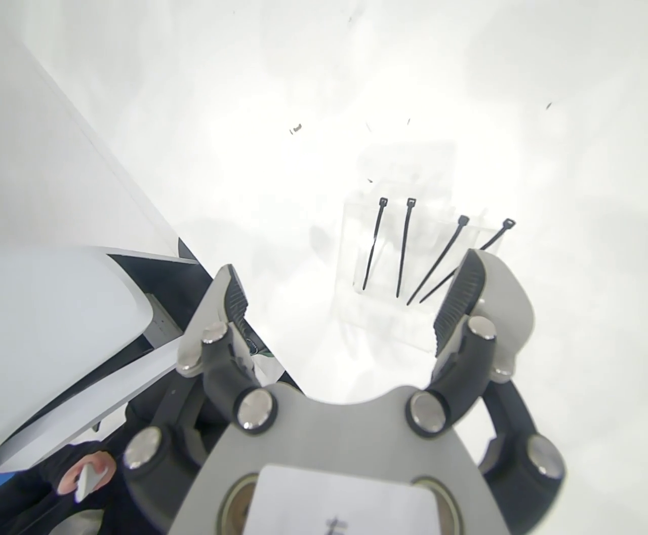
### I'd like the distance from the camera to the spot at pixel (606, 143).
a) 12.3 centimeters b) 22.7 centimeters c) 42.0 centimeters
a)

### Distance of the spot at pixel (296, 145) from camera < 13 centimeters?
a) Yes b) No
b)

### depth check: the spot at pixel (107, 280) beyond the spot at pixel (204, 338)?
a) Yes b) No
a)

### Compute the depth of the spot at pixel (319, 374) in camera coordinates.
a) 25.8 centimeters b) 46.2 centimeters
a)

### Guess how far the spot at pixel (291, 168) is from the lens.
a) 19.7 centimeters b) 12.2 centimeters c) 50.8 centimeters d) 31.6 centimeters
a)

